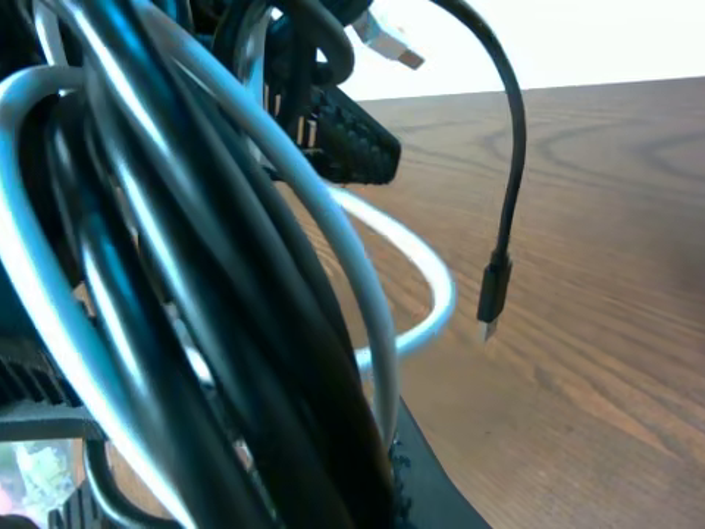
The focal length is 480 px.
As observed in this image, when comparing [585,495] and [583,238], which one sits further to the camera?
[583,238]

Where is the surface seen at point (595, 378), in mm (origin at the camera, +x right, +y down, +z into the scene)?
(172, 81, 342)

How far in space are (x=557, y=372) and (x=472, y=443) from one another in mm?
83

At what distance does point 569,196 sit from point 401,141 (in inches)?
13.12

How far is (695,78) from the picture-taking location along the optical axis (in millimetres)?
474

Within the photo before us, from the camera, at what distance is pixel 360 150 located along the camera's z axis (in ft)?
0.495

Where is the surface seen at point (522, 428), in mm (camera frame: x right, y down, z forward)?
(123, 119, 349)

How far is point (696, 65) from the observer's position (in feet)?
1.534

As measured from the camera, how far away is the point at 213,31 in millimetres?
138

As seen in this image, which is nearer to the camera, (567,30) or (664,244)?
(664,244)

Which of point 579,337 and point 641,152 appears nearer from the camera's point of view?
point 579,337

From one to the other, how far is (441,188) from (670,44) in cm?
26.7

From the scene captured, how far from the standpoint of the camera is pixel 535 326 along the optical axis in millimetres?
396

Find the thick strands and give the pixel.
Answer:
[209,294]

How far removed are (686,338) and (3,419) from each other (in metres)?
0.374

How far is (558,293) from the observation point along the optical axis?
404 mm

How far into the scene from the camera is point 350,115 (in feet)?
0.481

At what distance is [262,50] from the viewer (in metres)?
0.138
